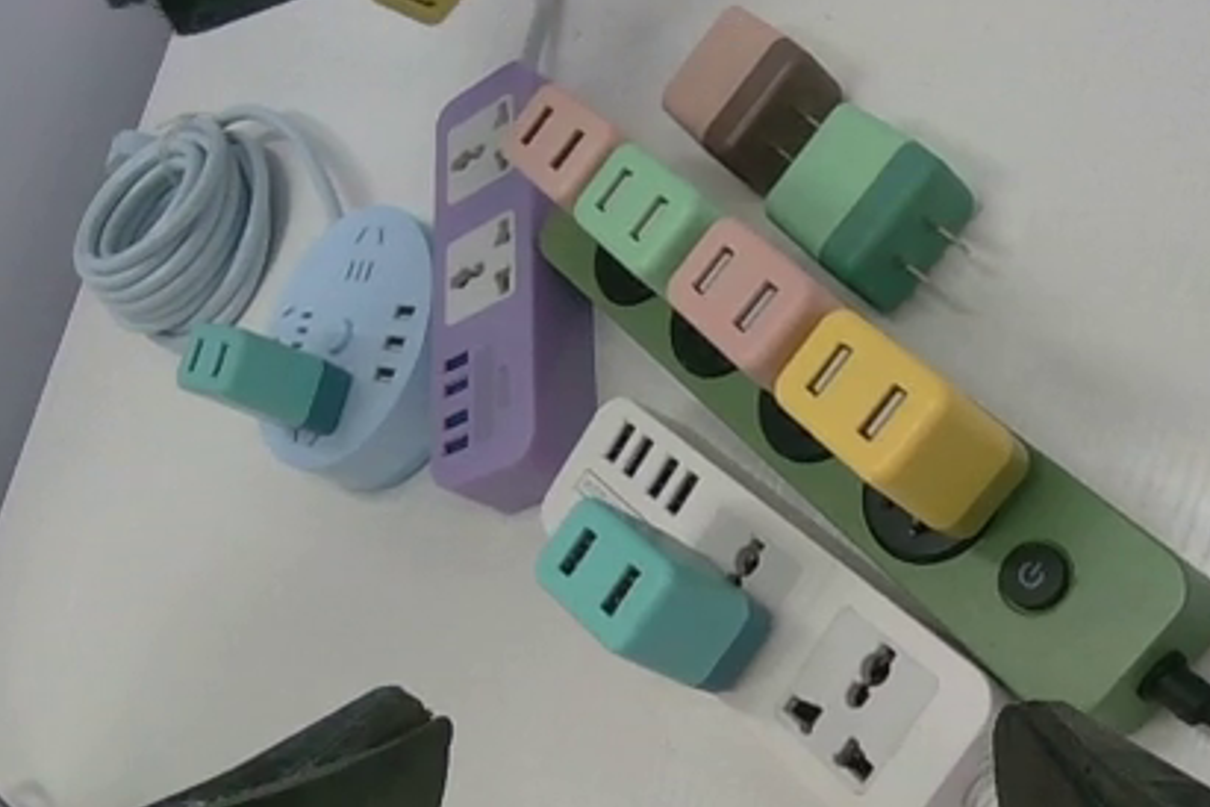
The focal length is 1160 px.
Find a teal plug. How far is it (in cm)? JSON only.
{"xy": [646, 596], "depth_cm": 26.2}
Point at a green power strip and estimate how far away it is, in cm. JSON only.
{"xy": [1096, 569], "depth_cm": 25.2}
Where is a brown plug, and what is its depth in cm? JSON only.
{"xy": [749, 92], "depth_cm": 34.6}
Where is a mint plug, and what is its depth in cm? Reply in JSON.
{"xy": [878, 198], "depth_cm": 31.0}
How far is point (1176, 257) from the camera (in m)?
0.287
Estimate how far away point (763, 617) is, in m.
0.293
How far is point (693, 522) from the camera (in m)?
0.318
